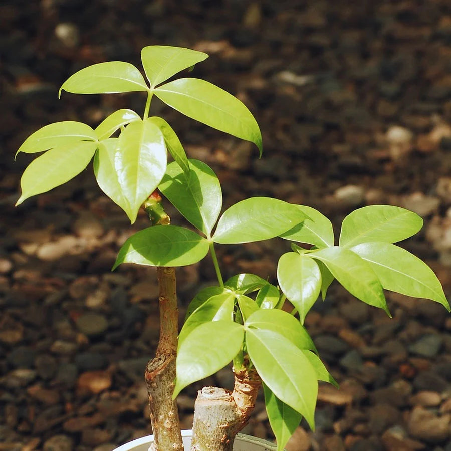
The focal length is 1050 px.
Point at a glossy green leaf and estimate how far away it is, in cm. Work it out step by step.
Pixel: (211, 107)
Edges: (162, 85), (260, 133)
Size in the image = √((260 − 162)² + (133 − 85)²) = 109 px
True size ≈ 6.4 cm
Depth = focal length × true size / size in the image = 1050 × 6.4 / 109 = 61.7 cm
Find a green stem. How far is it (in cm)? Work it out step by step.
Pixel: (216, 264)
Edges: (211, 242), (222, 286)
Size in the image = √((222 − 211)² + (286 − 242)²) = 45 px
True size ≈ 2.7 cm
Depth = focal length × true size / size in the image = 1050 × 2.7 / 45 = 63.0 cm
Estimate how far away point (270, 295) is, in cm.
64.5
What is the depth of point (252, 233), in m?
0.62
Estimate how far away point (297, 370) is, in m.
0.56
